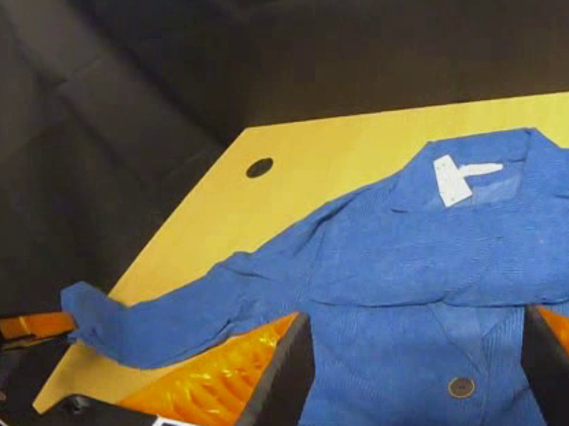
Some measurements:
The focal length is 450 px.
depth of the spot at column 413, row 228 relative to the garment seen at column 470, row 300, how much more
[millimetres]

112

